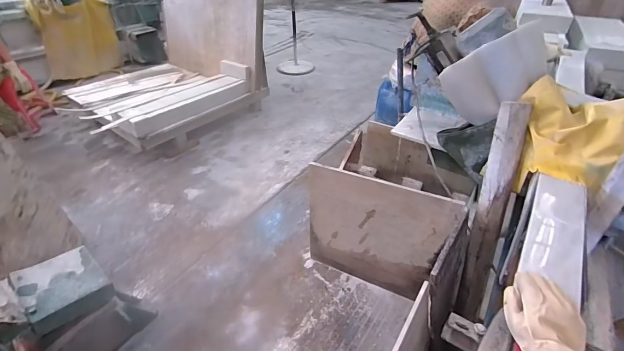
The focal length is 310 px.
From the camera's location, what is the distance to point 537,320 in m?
0.48

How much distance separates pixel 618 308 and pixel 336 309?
1.36 metres

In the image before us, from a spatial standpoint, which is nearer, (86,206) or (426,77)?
(426,77)

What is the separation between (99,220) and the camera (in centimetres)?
171.8

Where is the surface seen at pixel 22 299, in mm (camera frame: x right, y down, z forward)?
(-907, 390, 956)

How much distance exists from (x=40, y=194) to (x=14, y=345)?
798 mm

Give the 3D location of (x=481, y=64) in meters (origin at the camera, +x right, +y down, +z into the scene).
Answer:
(0.503, -0.328, 0.909)

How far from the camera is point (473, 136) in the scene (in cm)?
97.3

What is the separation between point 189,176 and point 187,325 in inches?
40.35

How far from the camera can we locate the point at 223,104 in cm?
240.7

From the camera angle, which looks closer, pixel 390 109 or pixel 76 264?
pixel 76 264

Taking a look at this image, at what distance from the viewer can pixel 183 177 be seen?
201.9cm

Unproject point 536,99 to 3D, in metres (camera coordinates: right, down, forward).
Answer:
(0.643, -0.217, 0.877)

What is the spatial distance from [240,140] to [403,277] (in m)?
1.60

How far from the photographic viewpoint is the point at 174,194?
1.89 meters

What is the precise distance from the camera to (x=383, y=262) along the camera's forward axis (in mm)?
1304

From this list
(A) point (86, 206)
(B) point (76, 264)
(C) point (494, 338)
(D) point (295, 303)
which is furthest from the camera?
(A) point (86, 206)

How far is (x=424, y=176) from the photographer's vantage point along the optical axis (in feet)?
6.14

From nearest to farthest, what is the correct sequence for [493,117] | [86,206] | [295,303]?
1. [493,117]
2. [295,303]
3. [86,206]

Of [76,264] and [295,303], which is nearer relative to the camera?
[76,264]

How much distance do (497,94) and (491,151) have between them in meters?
0.17

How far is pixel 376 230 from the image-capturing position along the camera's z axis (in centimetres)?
119.6

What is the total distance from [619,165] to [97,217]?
223.2cm
